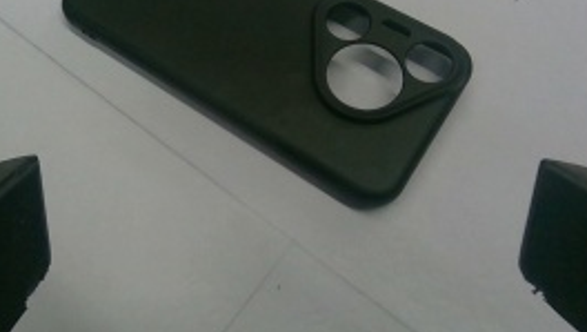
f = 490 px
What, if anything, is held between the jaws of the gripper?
Nothing
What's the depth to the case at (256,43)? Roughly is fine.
19 centimetres
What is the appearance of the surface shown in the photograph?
The surface is pale and flat, with thin straight lines running across it.
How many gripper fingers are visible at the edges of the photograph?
Two fingers
